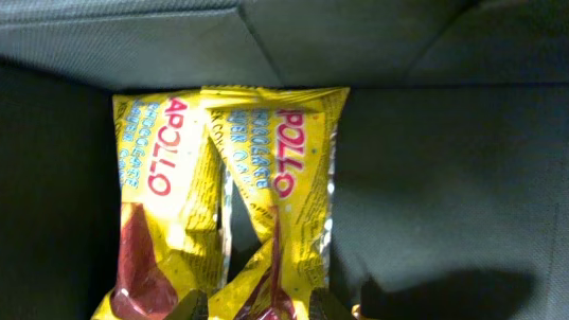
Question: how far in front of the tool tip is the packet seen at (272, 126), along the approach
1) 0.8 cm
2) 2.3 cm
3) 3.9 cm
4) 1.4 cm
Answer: 3)

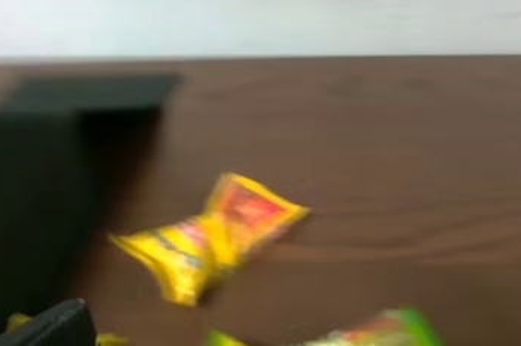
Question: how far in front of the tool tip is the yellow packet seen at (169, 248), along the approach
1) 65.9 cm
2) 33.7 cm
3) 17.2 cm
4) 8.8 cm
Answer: 3)

